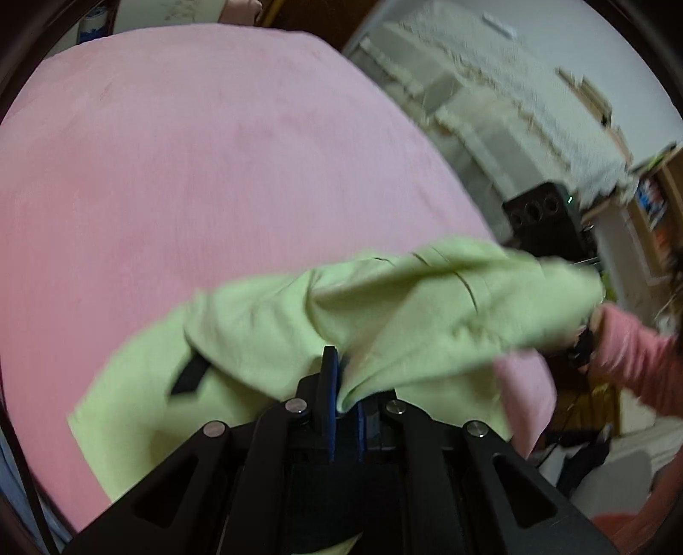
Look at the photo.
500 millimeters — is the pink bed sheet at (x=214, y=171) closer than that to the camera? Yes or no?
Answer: yes
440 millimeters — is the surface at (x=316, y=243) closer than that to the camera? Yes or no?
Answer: yes
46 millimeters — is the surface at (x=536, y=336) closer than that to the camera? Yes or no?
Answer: no
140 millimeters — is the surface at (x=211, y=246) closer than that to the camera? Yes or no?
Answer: no
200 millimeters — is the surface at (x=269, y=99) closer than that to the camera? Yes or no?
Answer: no
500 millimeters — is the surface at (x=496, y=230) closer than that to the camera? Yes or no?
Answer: no
